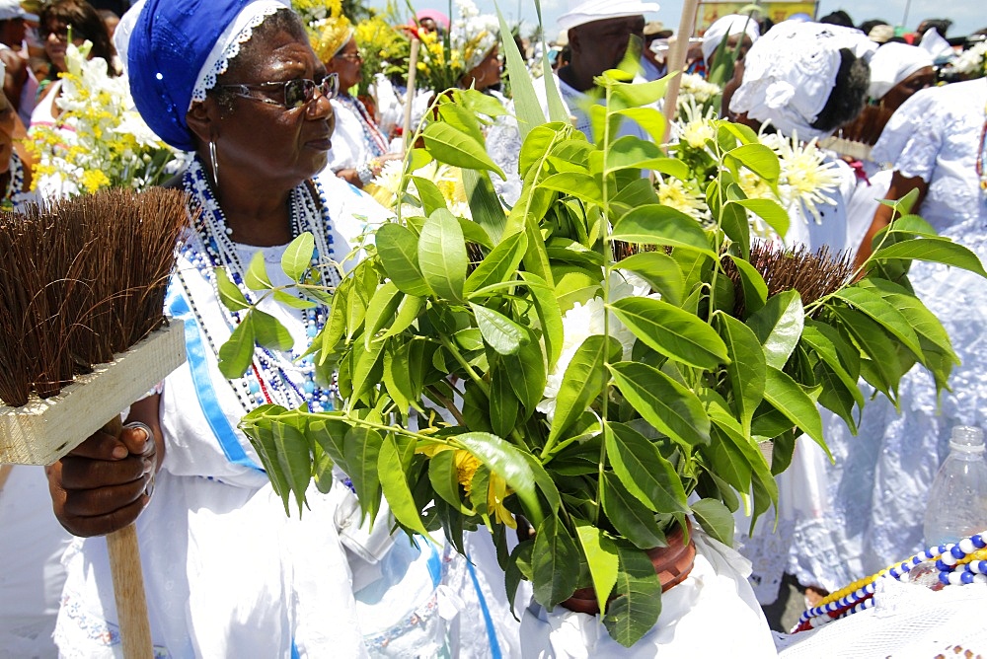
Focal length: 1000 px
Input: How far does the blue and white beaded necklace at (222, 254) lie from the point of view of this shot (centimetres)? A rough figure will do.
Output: 120cm
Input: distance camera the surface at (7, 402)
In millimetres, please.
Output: 859mm
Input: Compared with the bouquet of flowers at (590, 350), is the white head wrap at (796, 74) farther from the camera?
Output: yes
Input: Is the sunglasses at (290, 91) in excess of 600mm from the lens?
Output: yes
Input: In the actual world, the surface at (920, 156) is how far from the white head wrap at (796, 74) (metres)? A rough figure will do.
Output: 0.30m
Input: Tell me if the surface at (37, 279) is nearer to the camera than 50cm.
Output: no
